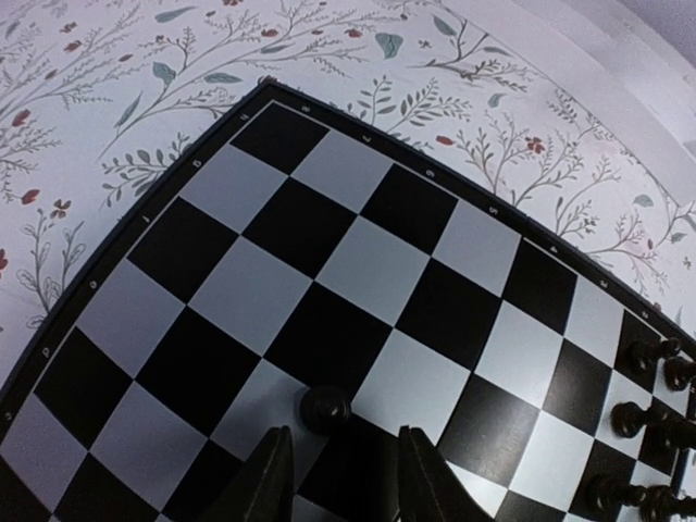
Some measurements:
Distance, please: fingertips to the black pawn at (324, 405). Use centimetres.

The black pawn at (324, 405) is 1.4 cm away.

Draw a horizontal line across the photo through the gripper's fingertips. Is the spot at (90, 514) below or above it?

The spot at (90, 514) appears below the gripper's fingertips in the photo.

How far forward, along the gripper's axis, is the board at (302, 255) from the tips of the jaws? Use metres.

The board at (302, 255): 0.055 m.

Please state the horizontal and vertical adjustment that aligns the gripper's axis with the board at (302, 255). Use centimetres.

It's 1.5 cm left and 3.2 cm up.

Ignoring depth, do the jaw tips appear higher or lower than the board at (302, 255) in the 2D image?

The jaw tips are lower in the 2D image.

